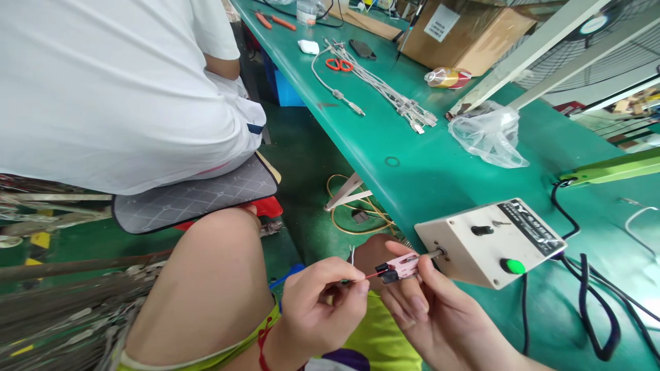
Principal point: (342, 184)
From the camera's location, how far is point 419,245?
0.225 meters

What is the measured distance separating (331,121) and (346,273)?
0.332m

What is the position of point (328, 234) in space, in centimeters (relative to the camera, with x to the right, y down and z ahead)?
(-8.5, 39.2, 95.1)

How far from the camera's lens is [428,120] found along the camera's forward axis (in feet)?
1.345

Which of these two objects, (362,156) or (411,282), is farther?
(362,156)

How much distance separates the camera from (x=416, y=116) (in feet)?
1.328

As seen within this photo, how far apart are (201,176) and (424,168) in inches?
20.83

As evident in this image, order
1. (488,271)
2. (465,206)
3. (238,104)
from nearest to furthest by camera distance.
(488,271) → (465,206) → (238,104)

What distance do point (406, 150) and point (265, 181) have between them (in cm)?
41.2

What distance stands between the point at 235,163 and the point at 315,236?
0.697m

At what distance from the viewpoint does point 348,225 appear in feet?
3.323

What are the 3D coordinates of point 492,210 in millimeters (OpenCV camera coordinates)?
(199, 47, 213)

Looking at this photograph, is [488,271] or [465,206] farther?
[465,206]

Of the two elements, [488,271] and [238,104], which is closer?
[488,271]

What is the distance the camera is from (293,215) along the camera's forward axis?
3.221ft

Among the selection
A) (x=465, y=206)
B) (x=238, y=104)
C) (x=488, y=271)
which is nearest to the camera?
(x=488, y=271)

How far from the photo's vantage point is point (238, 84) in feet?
1.574

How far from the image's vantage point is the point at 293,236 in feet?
2.986

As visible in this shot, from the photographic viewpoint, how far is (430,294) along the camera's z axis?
16.1cm

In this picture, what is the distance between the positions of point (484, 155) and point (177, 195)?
2.575 ft

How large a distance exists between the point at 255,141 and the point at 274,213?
588 mm

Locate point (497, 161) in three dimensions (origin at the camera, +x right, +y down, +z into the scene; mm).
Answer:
(359, -72, 372)

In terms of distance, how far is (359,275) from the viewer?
148 millimetres
